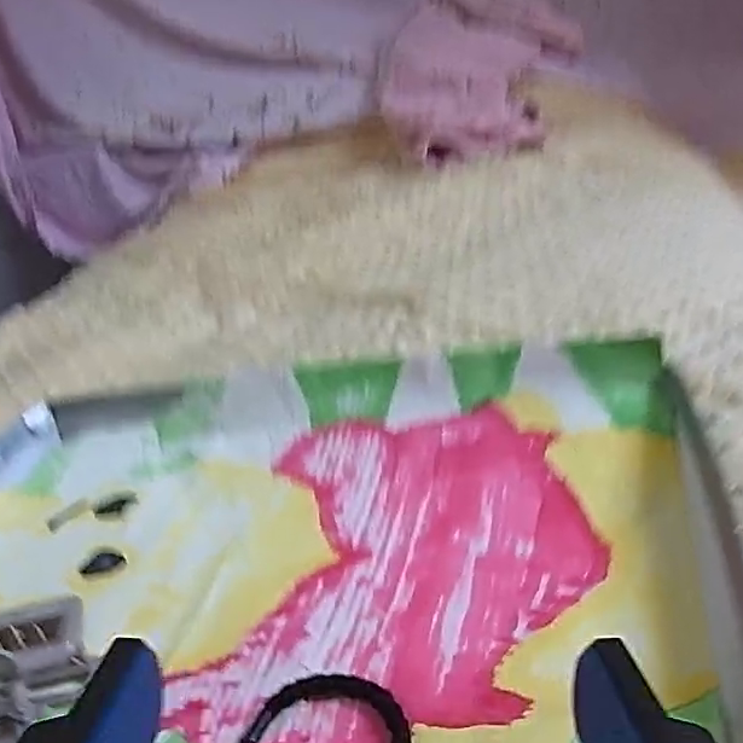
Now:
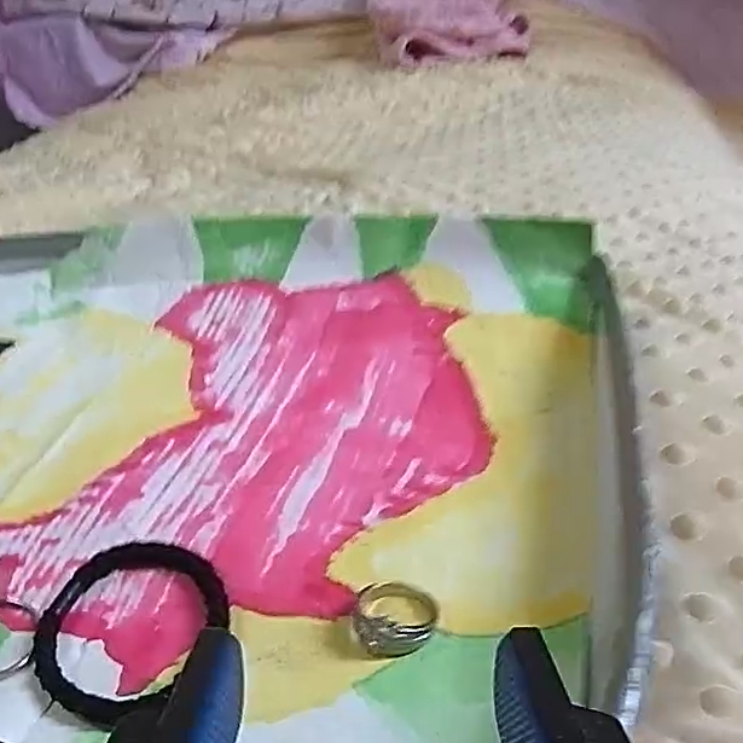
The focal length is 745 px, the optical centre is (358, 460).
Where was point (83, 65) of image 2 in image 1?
[111, 192]
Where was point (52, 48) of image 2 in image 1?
[77, 178]
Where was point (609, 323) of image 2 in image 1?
[688, 428]
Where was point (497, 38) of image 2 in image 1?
[512, 130]
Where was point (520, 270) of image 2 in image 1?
[601, 387]
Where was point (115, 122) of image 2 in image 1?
[160, 253]
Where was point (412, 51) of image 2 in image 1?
[434, 152]
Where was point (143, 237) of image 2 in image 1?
[244, 388]
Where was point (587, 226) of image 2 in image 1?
[655, 340]
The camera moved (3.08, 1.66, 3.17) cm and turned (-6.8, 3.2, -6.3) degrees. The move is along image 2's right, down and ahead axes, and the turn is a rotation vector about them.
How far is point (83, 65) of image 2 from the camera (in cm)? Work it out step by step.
In image 1: (111, 192)
Lens distortion: too large to triangulate
Estimated depth ≈ 109.6 cm
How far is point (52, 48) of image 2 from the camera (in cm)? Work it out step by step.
In image 1: (77, 178)
Lens distortion: too large to triangulate
Estimated depth ≈ 109.4 cm
